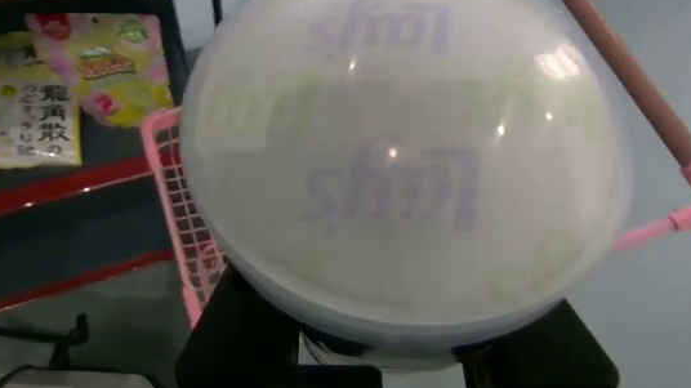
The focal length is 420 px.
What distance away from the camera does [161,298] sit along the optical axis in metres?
1.089

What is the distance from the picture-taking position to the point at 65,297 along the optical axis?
1.045 meters

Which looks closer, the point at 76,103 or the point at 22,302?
the point at 76,103

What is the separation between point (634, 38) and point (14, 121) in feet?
6.927

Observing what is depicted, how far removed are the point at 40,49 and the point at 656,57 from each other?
2.100 metres

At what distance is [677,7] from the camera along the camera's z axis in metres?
1.885

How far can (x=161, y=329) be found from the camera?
1073 millimetres

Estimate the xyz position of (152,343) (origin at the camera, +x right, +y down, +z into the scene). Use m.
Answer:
(-0.481, 0.374, 1.062)

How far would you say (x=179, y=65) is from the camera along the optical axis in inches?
28.92

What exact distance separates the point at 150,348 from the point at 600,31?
111.8cm

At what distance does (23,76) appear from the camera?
0.698m

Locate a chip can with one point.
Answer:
(402, 157)

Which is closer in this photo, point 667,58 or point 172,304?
point 172,304

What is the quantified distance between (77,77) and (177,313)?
66.6cm

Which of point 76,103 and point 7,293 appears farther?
point 7,293

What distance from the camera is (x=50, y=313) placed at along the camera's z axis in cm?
103.1

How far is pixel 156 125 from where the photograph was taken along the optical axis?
0.523 m

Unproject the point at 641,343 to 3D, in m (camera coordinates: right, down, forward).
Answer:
(0.836, 0.422, 1.233)
